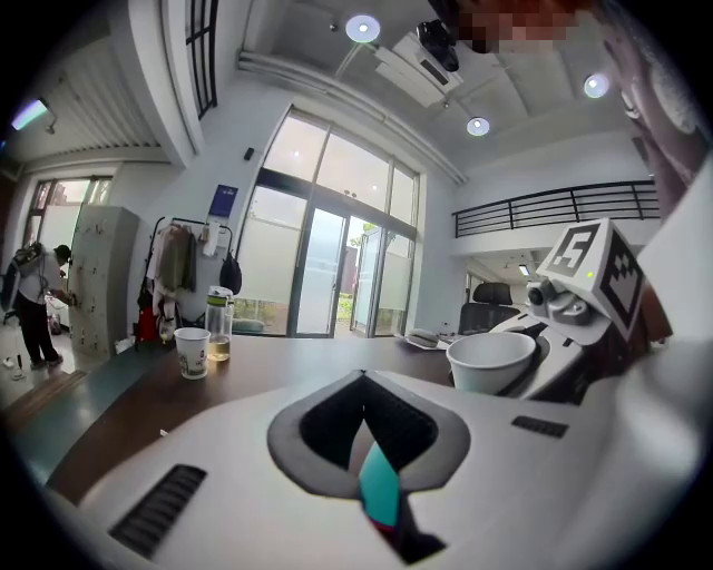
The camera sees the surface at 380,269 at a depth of 332.0cm.
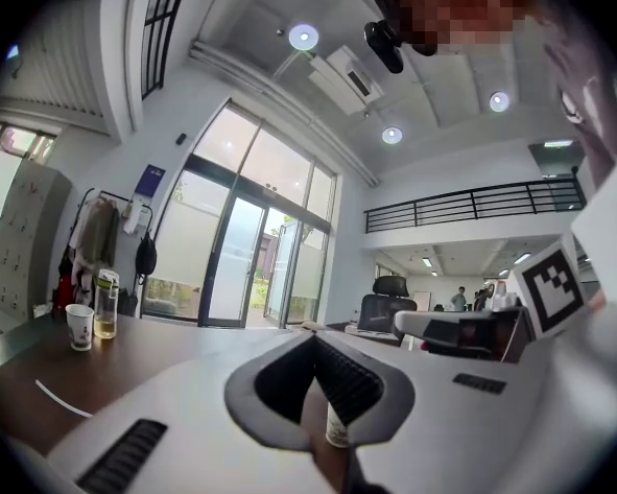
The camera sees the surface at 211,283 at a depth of 227.8cm.
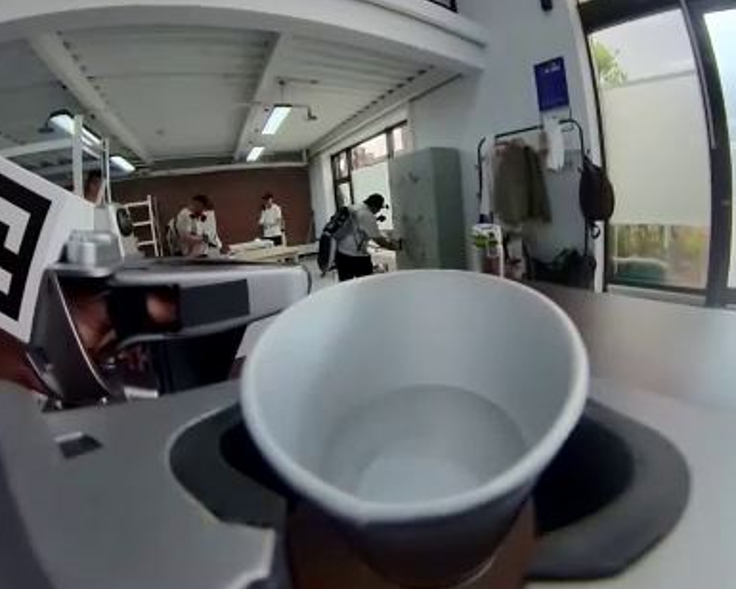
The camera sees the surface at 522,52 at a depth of 177.7cm.
